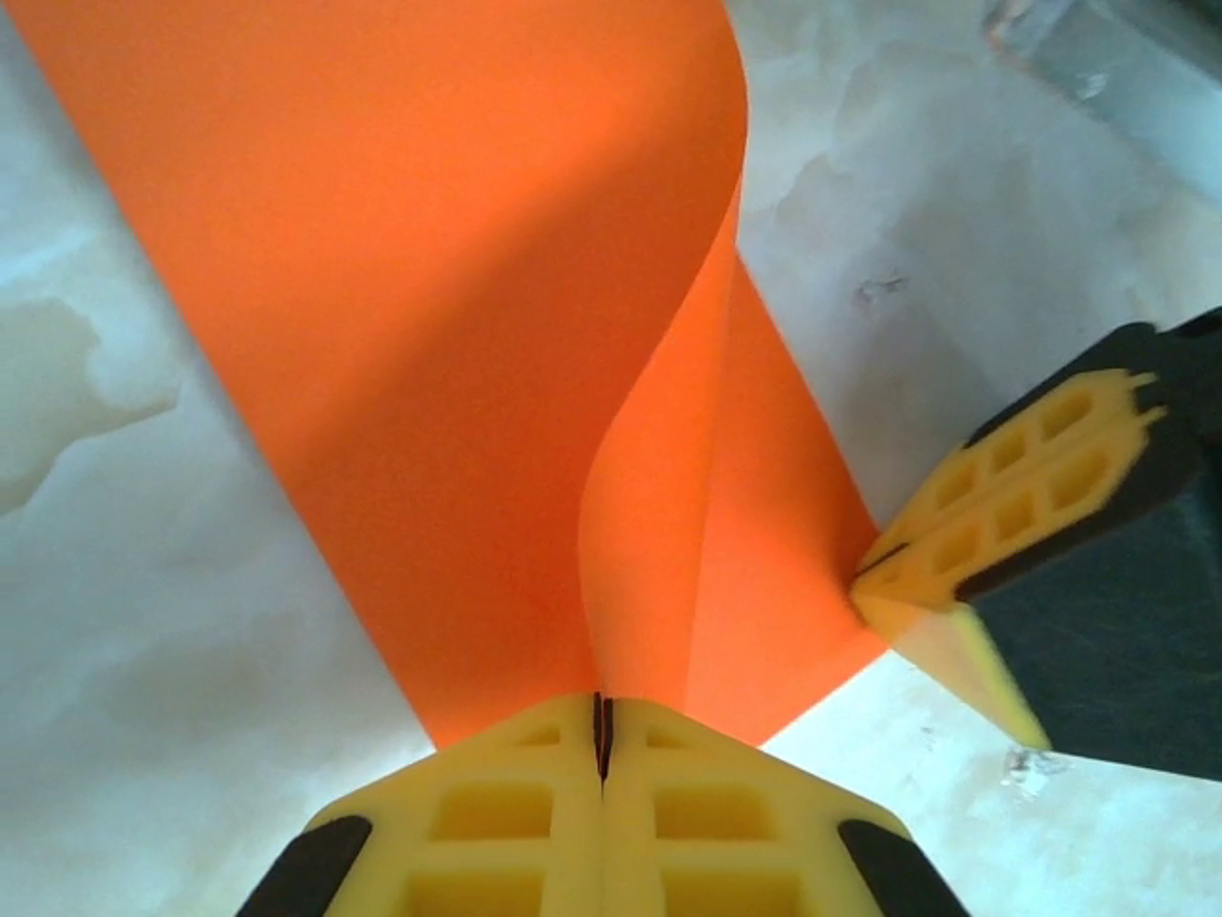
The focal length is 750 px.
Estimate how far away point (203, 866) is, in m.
0.12
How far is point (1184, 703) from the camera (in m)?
0.11
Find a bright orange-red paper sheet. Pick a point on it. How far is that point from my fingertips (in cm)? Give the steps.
Where the fingertips would meet: at (604, 739), depth ≈ 9.4 cm
Bright orange-red paper sheet: at (434, 228), depth ≈ 13.5 cm
Forward = object depth − fingertip depth = 13.5 − 9.4 = 4.1 cm
Right of the fingertips ≈ -3.0 cm
Down from the fingertips ≈ -7.7 cm
Total distance = √(forward² + right² + down²) = √(4.1² + (-3.0)² + (-7.7)²) = 9.2 cm
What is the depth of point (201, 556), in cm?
12.4
